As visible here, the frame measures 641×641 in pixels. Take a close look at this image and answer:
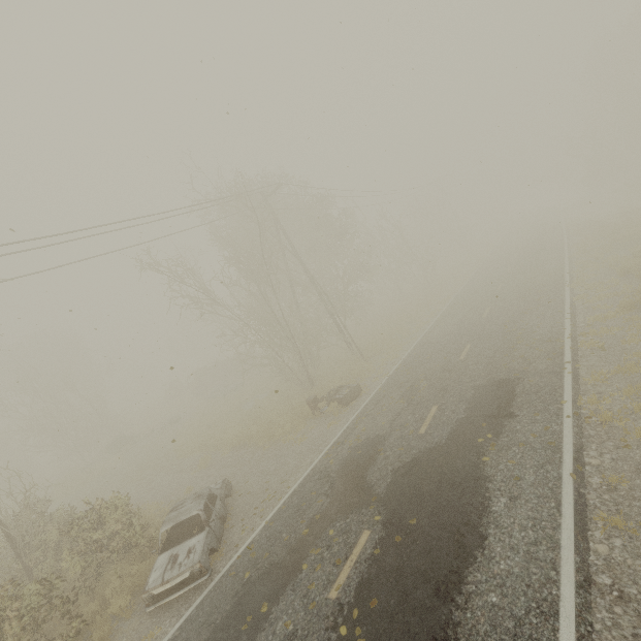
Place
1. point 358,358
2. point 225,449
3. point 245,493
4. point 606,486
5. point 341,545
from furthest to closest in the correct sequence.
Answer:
point 358,358
point 225,449
point 245,493
point 341,545
point 606,486

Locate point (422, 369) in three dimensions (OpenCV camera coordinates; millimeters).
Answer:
(4508, 2152, 14485)

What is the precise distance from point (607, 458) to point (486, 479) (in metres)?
2.30

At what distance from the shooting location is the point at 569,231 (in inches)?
1162

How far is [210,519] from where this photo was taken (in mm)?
10252

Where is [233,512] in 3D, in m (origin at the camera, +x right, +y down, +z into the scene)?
(-2.89, 6.42, 10.98)

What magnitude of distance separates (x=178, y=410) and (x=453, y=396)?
32.3m

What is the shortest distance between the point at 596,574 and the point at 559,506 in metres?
1.18

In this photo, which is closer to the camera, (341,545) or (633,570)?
(633,570)

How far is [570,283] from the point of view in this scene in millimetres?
16606

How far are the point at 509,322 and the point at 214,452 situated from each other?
16347 mm

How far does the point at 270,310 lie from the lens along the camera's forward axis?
19674 millimetres

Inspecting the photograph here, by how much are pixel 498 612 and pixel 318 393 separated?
13.5m

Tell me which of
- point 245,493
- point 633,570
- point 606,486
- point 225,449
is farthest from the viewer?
point 225,449

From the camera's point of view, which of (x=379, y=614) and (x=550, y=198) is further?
(x=550, y=198)

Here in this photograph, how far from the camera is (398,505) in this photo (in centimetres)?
750

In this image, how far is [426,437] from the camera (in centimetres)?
949

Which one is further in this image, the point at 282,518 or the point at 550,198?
the point at 550,198
